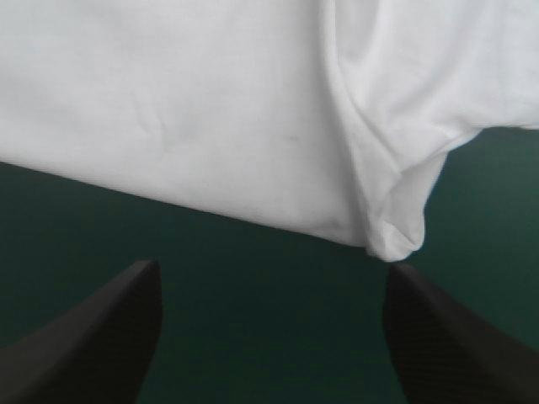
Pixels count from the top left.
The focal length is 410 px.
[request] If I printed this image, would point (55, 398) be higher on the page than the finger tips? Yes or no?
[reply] No
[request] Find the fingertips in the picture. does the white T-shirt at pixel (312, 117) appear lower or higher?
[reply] Higher
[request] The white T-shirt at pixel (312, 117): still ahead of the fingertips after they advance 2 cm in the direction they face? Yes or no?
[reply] Yes
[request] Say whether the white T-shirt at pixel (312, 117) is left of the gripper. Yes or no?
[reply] No
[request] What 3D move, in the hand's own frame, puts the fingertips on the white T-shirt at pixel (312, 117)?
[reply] Right by 1.6 cm, up by 3.9 cm, forward by 6.0 cm
